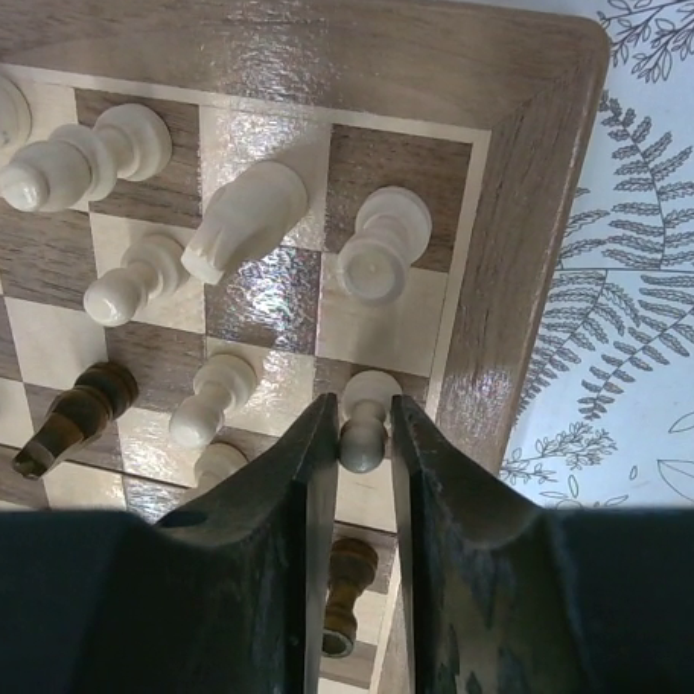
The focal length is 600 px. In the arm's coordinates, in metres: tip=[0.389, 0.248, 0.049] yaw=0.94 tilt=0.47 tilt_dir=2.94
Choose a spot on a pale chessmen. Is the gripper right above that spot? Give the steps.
Pale chessmen: at (66, 169)
Going straight down, the gripper lands at: (361, 412)
Error right in the image ≈ -0.047 m
Error up in the image ≈ 0.063 m
Image right, in the arm's axes = (cos(yaw), sin(yaw)) = (cos(0.94), sin(0.94)) = (0.590, 0.808)
Image up, in the arm's axes = (-sin(yaw), cos(yaw)) = (-0.808, 0.590)
Move = error right * image right + error up * image up = -0.047 * (0.590, 0.808) + 0.063 * (-0.808, 0.590) = (-0.079, -0.001) m
Target = tip + move = (0.389, 0.248) + (-0.079, -0.001) = (0.310, 0.247) m
Length of the move = sqrt((-0.079)^2 + (-0.001)^2) = 0.079 m
Lined up (within 0.02 m)? 0.079 >= 0.02, so no
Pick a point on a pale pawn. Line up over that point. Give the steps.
Pale pawn: at (151, 274)
Going straight down, the gripper lands at: (361, 412)
Error right in the image ≈ -0.049 m
Error up in the image ≈ 0.035 m
Image right, in the arm's axes = (cos(yaw), sin(yaw)) = (cos(0.94), sin(0.94)) = (0.590, 0.808)
Image up, in the arm's axes = (-sin(yaw), cos(yaw)) = (-0.808, 0.590)
Move = error right * image right + error up * image up = -0.049 * (0.590, 0.808) + 0.035 * (-0.808, 0.590) = (-0.057, -0.019) m
Target = tip + move = (0.389, 0.248) + (-0.057, -0.019) = (0.332, 0.229) m
Length of the move = sqrt((-0.057)^2 + (-0.019)^2) = 0.060 m
Lined up to begin with (within 0.02 m)? 0.060 >= 0.02, so no
